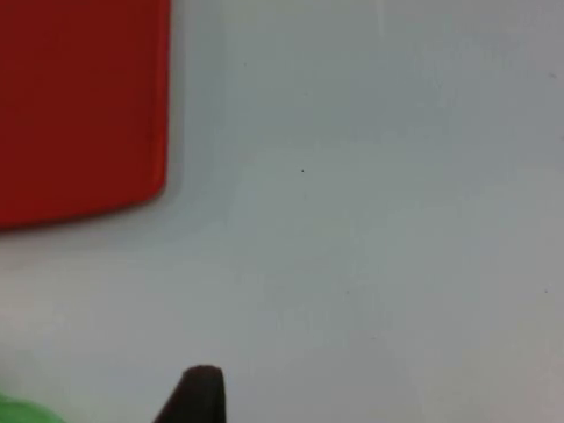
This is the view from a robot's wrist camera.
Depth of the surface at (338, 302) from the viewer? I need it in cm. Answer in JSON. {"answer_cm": 45.4}
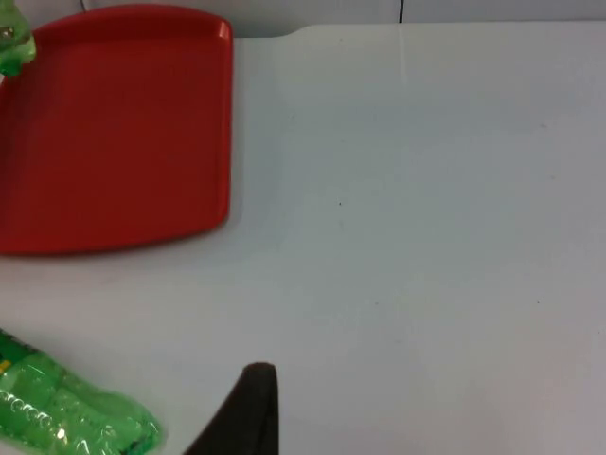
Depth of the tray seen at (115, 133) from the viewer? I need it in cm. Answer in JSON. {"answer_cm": 60.2}
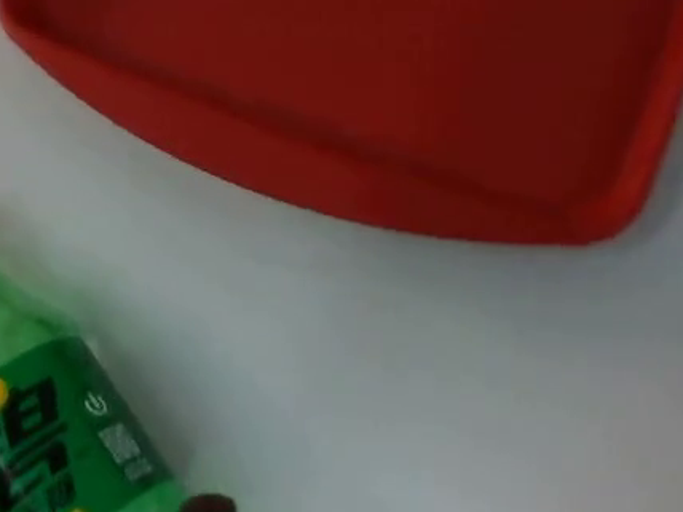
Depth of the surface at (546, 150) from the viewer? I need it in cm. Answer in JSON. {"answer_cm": 35.9}
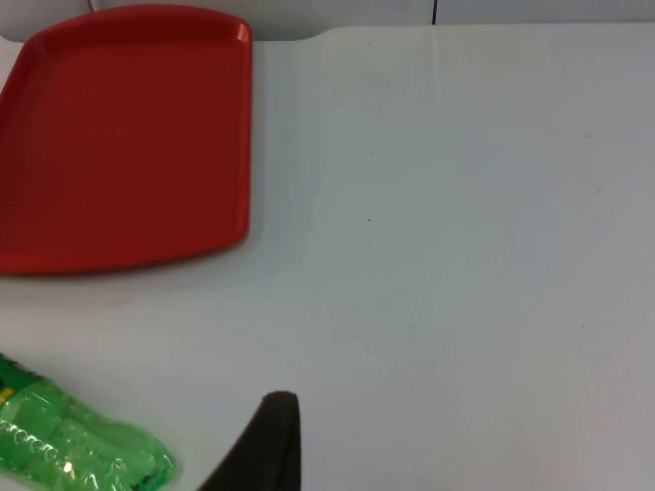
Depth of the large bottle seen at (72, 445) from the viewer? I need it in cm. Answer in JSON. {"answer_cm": 36.4}
